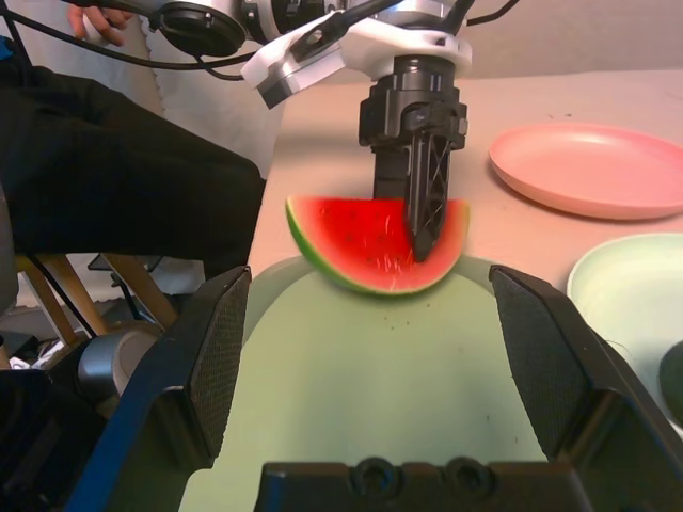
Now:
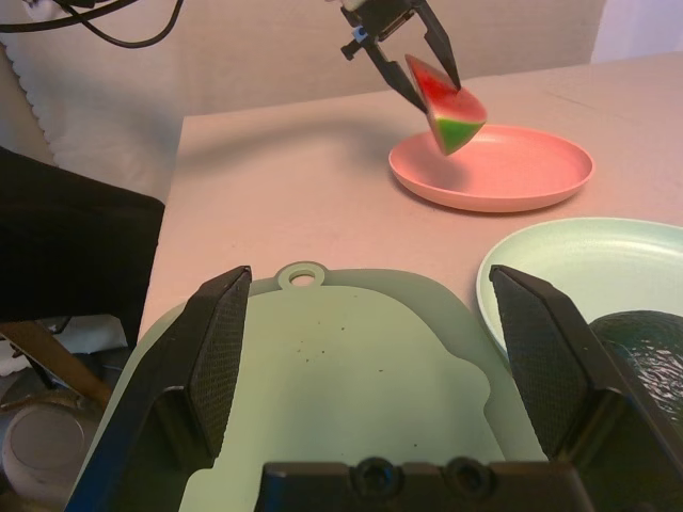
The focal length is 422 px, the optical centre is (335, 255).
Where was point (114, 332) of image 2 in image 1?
[195, 278]
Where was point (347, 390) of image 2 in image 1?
[427, 361]
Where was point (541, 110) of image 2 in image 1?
[662, 114]
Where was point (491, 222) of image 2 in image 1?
[587, 226]
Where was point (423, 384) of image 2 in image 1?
[499, 369]
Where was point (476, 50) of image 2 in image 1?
[596, 40]
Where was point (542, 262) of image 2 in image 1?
[638, 274]
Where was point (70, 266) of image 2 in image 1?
[179, 213]
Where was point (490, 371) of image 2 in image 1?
hidden
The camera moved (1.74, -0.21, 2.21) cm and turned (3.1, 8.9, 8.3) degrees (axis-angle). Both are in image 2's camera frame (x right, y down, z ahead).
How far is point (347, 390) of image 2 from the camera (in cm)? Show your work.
Match in image 1: (427, 361)
Lens distortion: small
Corrected for the turn = (427, 361) rotated by (-3.1, -8.9, -8.3) degrees = (377, 373)
Shift in x = 377 − 347 = 30 px
Pixels from centre = 377 − 335 = 42 px
Depth = (focal length × move right − pixels from centre × move ahead) / shift = (422 × 1.74 − 42 × 2.21) / 30 = (734.28 − 92.82) / 30 = 641.46 / 30 = 21.4 cm
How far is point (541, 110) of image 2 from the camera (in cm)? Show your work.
Match in image 1: (662, 114)
Lens distortion: small
Corrected for the turn = (662, 114) rotated by (-3.1, -8.9, -8.3) degrees = (545, 115)
Shift in y = 115 − 110 = 5 px, too small to triangulate
Depth ≈ 53.5 cm
